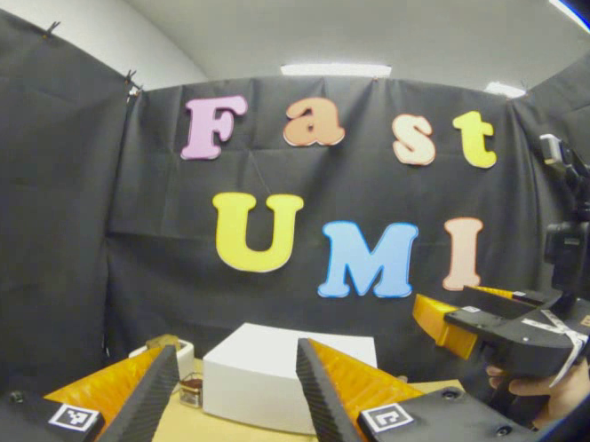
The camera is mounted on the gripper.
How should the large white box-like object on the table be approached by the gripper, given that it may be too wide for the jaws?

Grip it by an edge or corner.

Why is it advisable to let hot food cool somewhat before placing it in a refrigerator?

Very hot food can raise the temperature inside the refrigerator and warm the other items stored there.

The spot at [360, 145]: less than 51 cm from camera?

Nope

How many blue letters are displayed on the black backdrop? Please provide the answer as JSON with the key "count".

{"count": 1}

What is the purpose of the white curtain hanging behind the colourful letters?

The curtain behind the letters is black rather than white, and it appears to serve as a plain backdrop.

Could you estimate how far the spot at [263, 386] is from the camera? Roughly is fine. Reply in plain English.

Measured from the camera, the spot at [263, 386] is 56 cm away.

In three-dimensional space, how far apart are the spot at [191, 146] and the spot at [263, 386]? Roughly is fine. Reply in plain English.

The estimated distance from the spot at [263, 386] to the spot at [191, 146] is 107 cm.

